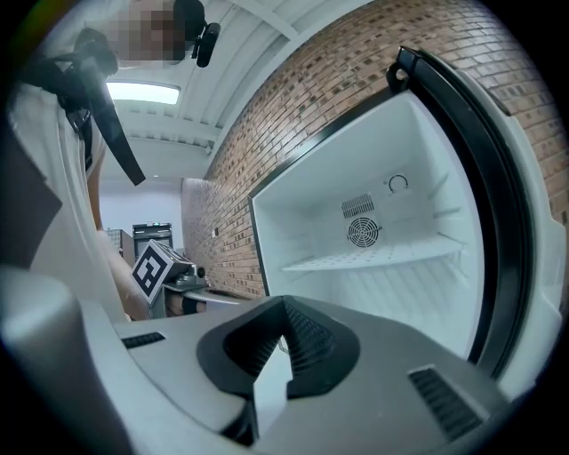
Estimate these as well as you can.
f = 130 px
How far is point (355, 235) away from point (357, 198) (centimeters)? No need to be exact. 10 centimeters
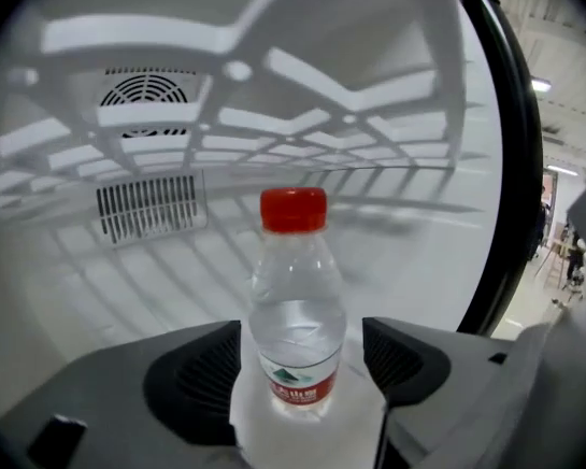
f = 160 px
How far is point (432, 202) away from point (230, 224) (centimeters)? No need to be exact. 20 centimeters
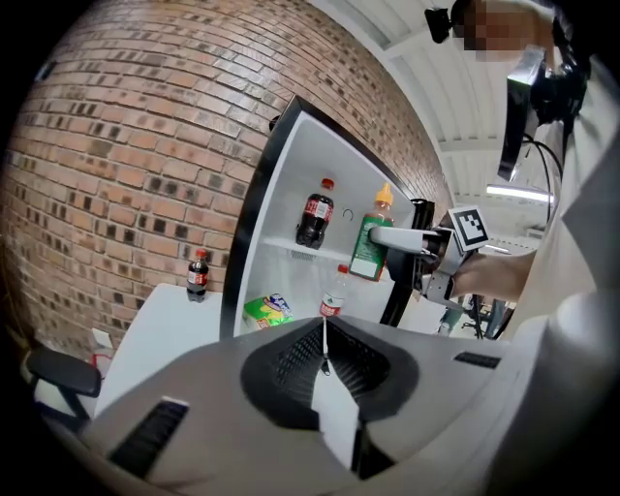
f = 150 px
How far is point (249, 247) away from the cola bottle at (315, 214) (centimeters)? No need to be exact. 16 centimeters
